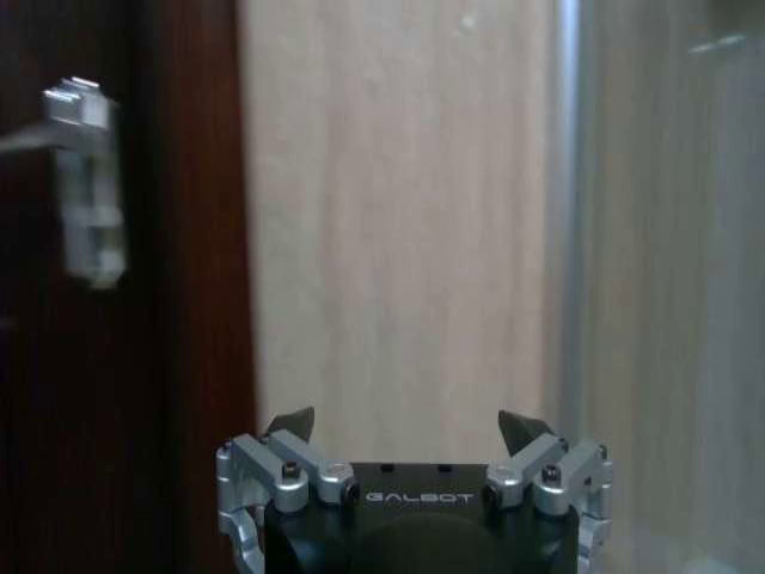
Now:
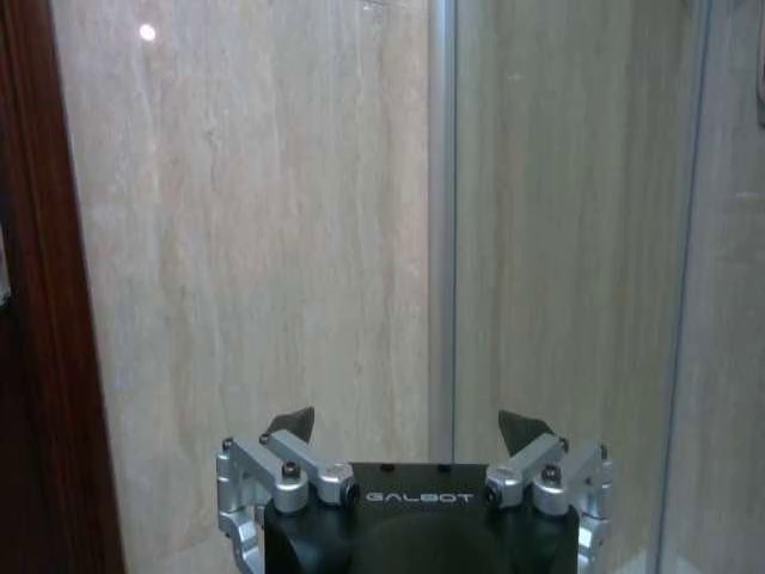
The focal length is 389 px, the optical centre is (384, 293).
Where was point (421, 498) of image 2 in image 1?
on the gripper
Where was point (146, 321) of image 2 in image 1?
[298, 308]
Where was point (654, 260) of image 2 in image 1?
out of view
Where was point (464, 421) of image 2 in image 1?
[587, 426]
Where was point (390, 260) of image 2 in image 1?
[518, 251]
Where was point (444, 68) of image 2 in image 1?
[561, 56]
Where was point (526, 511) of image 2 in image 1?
on the gripper
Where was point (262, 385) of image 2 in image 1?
[407, 390]
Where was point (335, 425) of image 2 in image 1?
[470, 437]
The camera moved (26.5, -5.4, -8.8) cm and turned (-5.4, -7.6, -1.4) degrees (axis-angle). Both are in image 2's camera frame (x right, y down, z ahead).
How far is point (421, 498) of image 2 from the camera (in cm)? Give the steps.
Same point in image 1: it moves with the camera, so can't triangulate
Depth ≈ 13.3 cm
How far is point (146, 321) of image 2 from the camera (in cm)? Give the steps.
Same point in image 1: (298, 308)
Lens distortion: small
With the camera's turn undone = (298, 308) rotated by (5.4, 7.6, 1.4) degrees = (351, 270)
Shift in x = 351 − 146 = 205 px
Pixels from centre = 351 − 384 = -33 px
Depth = (focal length × move right − pixels from centre × move ahead) ÷ shift = (389 × 26.5 − (-33) × (-8.8)) ÷ 205 = (10308.5 − 290.4) ÷ 205 = 10018.1 ÷ 205 = 48.9 cm
